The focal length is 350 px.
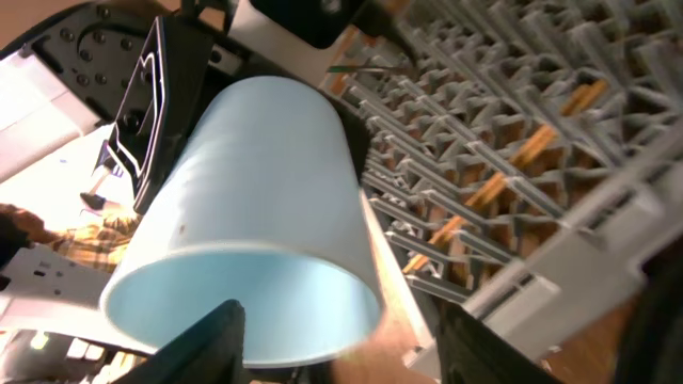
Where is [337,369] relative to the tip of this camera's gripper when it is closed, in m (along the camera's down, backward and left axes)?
(0.194, -0.348, 0.001)

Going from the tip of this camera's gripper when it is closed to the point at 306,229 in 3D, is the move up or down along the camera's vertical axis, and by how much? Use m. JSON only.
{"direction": "up", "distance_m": 0.026}

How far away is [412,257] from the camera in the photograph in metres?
0.388

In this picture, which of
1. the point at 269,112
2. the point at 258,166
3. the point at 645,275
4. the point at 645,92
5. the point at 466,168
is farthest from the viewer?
the point at 466,168

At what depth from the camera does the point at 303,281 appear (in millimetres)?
125

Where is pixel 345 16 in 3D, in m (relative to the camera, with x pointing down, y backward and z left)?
(-0.079, -0.155, -0.003)

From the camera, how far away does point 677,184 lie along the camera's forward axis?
0.624 feet

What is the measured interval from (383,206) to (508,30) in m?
0.231

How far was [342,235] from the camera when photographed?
0.089 m

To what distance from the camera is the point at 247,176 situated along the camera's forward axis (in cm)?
9.3

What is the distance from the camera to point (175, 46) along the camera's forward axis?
12.5cm

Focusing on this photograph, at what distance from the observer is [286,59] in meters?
0.173

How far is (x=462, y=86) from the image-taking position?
0.432 metres

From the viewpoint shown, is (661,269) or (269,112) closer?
(269,112)

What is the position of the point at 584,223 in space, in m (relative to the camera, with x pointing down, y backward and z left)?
(0.018, -0.191, -0.137)

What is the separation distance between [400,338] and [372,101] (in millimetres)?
344

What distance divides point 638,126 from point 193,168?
0.317m

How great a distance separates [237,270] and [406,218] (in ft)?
0.938

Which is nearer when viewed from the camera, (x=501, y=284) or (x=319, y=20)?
(x=319, y=20)

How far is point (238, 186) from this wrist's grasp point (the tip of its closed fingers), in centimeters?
4.5

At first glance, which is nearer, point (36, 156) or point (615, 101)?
point (36, 156)

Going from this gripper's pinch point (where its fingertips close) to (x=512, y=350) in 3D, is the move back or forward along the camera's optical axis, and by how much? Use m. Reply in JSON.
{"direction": "back", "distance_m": 0.029}

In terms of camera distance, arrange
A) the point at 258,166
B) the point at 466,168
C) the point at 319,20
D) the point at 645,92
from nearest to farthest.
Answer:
the point at 258,166 < the point at 319,20 < the point at 645,92 < the point at 466,168

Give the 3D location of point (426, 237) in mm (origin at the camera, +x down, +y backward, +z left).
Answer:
(52, -391, -99)

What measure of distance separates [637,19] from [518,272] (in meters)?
0.261

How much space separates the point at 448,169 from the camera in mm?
409

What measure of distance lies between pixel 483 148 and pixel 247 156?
23.6cm
